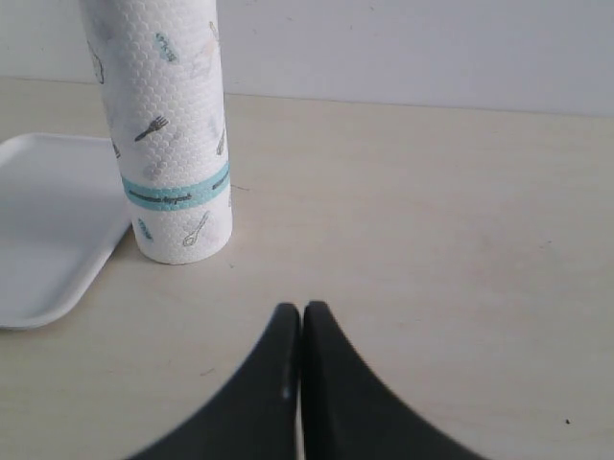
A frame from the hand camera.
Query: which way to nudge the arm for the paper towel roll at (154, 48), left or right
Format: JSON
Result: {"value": "left"}
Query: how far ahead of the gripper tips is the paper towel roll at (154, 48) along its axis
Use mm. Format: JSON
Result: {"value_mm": 195}
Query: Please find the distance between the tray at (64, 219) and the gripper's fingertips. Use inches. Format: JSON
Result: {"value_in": 15.0}
